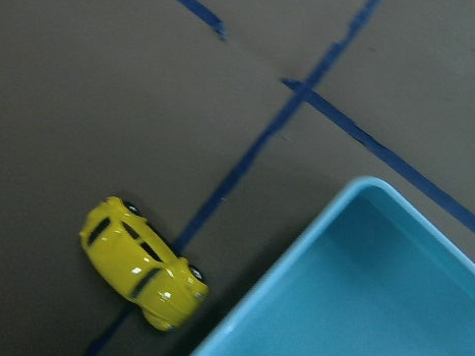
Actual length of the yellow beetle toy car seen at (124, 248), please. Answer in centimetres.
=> Around 10.6 centimetres long.
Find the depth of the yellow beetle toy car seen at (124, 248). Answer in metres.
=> 0.336 metres, roughly.
